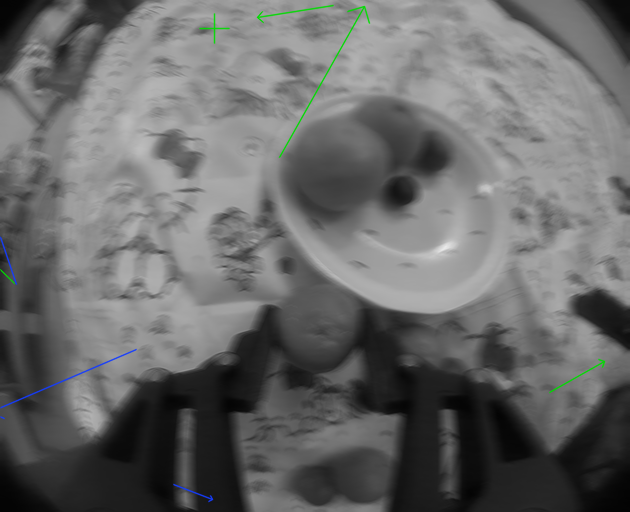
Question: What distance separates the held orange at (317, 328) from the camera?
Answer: 9.6 centimeters

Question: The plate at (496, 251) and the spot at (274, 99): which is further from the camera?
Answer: the spot at (274, 99)

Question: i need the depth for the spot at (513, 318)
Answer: 15.0 centimeters

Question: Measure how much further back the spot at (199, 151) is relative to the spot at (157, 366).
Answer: 4.6 centimeters

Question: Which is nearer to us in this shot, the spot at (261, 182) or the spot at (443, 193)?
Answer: the spot at (261, 182)

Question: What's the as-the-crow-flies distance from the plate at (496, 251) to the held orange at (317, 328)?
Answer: 15.1 centimeters

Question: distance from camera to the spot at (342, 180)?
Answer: 13.5 centimeters

